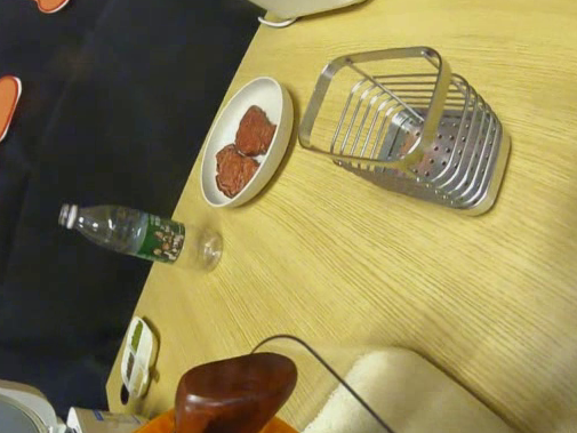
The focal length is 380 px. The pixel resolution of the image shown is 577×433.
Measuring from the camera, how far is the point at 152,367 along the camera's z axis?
581 millimetres

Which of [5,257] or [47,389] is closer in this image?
[5,257]

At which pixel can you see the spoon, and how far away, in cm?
[229,397], 7.9 cm

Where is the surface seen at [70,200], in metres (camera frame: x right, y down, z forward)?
(-0.448, -0.046, 0.661)

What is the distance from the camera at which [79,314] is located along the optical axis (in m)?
0.774

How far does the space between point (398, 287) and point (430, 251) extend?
0.039 metres

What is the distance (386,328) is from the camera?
0.854ft

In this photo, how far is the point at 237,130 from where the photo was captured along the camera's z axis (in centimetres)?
54.5

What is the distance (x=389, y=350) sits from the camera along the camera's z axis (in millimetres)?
232

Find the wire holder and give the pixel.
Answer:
(405,127)

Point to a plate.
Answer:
(226, 135)

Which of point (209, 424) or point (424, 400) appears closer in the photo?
point (209, 424)

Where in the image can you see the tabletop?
[570,213]

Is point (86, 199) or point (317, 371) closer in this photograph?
point (317, 371)

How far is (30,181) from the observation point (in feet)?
1.962

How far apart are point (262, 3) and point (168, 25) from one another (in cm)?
27.5

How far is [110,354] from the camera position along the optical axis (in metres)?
0.874

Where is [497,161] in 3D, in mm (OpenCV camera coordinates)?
(138, -42, 206)

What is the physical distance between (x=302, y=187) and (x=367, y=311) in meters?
0.178

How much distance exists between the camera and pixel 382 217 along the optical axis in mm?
300

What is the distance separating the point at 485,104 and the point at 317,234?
216mm
